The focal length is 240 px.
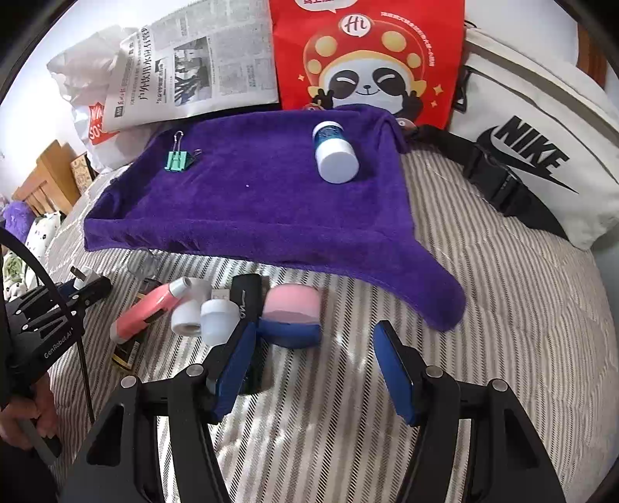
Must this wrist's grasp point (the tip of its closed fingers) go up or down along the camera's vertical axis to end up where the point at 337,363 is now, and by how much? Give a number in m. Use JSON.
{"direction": "down", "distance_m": 0.022}

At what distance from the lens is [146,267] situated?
0.179 m

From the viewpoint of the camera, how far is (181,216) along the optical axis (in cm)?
20.6

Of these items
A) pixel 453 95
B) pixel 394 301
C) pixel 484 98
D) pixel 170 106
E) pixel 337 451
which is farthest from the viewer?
pixel 170 106

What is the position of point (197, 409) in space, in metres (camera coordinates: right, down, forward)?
(-0.035, 0.044, 0.055)

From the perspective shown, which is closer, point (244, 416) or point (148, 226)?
point (244, 416)

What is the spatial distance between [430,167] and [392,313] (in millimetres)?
192

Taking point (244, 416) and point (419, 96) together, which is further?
point (419, 96)

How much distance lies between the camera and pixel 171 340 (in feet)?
0.464

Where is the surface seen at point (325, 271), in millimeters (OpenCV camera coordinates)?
(8, 5, 161)

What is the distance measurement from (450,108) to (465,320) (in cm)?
26.2

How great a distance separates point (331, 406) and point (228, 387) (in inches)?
2.72

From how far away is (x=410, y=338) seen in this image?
5.26 inches

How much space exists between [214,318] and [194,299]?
0.076 ft

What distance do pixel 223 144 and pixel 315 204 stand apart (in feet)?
0.612

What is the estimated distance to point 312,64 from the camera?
21.5 cm

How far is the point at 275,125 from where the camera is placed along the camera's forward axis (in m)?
0.266

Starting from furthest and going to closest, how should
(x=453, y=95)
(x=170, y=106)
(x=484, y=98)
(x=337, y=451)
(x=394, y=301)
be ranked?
(x=170, y=106) > (x=453, y=95) > (x=484, y=98) > (x=394, y=301) > (x=337, y=451)

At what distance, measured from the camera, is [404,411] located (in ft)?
0.217

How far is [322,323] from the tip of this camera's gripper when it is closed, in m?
0.016

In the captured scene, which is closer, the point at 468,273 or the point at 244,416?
the point at 244,416

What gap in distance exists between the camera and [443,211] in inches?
7.69

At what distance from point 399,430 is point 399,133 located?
280 mm

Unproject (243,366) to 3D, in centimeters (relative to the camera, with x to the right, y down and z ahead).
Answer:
(-3.0, 4.3, 9.0)

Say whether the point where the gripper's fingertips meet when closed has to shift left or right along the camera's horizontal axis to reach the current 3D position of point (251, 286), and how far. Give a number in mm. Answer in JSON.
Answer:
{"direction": "left", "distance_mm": 42}

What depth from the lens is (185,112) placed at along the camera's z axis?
0.829 ft

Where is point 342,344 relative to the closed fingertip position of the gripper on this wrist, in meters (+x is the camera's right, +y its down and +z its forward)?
(0.016, 0.012, 0.007)
